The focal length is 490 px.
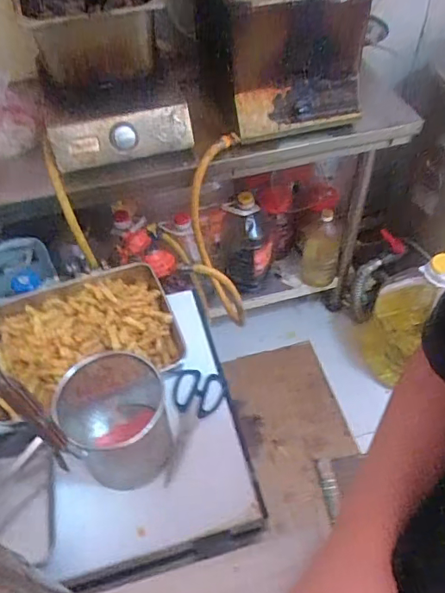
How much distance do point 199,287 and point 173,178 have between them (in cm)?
41.6

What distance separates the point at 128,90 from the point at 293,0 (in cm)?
40.1

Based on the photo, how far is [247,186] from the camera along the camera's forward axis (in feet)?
4.937

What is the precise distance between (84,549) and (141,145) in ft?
2.423

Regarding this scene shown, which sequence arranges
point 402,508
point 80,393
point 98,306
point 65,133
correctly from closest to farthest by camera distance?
1. point 402,508
2. point 80,393
3. point 98,306
4. point 65,133

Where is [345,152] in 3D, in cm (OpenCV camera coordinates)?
(29.3, -34.5, 117.2)

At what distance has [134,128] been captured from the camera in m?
1.004

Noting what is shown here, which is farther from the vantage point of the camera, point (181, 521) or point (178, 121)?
point (178, 121)

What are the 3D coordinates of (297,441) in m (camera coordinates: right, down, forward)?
(0.230, 0.442, 1.498)

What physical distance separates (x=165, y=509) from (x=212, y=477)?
78 millimetres

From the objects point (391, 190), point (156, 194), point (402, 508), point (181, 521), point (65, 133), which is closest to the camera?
point (402, 508)

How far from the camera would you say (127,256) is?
1.154 m

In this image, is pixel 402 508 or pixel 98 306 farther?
pixel 98 306

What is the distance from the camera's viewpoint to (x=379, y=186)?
138.3cm

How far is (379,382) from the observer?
1.583 metres

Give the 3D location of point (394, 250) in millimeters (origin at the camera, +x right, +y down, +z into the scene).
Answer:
(554, -149, 1577)

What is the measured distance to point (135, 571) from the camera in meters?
0.683

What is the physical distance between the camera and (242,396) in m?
1.582

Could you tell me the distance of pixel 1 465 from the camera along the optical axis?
72.2 cm

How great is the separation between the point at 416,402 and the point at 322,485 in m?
1.029

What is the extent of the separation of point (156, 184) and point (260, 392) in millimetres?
803

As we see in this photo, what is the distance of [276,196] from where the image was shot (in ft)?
5.211

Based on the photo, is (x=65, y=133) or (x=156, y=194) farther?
(x=156, y=194)
